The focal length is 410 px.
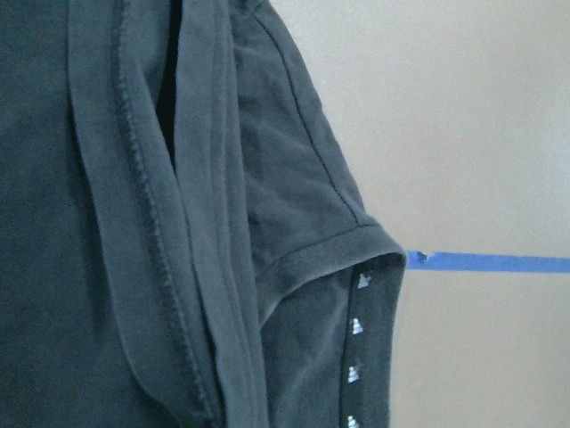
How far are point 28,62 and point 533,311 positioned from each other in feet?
0.928

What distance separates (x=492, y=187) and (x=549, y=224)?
0.055 metres

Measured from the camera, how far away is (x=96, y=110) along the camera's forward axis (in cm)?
14.9

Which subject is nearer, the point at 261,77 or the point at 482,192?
the point at 261,77

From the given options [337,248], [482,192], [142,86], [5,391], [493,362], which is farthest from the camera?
[482,192]

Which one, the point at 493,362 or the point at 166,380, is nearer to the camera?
the point at 166,380

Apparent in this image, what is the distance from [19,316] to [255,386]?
0.265ft

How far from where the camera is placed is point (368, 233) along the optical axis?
189 mm

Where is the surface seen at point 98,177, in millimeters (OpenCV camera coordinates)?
(-66, -12, 145)

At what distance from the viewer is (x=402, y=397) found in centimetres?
19.4

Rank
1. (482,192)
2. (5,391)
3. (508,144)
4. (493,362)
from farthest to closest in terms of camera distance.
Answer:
1. (508,144)
2. (482,192)
3. (493,362)
4. (5,391)

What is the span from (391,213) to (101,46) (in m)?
0.152

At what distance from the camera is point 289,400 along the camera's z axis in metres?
0.161

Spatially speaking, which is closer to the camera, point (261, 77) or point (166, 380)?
point (166, 380)

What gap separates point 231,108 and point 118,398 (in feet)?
0.386

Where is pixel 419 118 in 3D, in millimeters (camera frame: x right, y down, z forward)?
(78, -55, 241)

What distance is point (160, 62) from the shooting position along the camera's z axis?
0.167 metres

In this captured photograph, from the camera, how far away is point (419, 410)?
196 millimetres

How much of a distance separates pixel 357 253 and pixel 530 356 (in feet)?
0.451

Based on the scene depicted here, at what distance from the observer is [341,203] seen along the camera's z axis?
19.1cm

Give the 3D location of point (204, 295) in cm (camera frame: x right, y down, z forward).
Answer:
(-2.8, 2.9, 14.2)

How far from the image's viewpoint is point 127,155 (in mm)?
146

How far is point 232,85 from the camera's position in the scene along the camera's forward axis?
17.9cm
